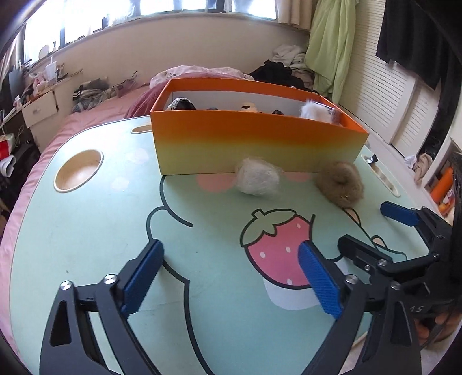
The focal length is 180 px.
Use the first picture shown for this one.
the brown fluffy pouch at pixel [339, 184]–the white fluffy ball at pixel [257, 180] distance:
3.6 inches
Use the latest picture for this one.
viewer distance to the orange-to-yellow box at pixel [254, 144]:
6.1 inches
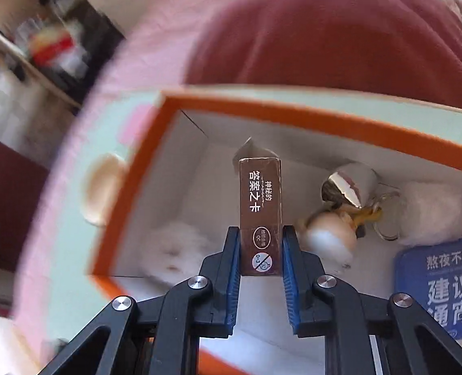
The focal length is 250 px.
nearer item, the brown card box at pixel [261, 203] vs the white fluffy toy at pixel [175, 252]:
the brown card box
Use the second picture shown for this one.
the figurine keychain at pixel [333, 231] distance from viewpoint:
4.5 inches
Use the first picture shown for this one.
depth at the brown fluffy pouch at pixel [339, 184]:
6.1 inches
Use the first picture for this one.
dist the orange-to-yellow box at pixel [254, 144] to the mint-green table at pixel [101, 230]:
6.1 inches
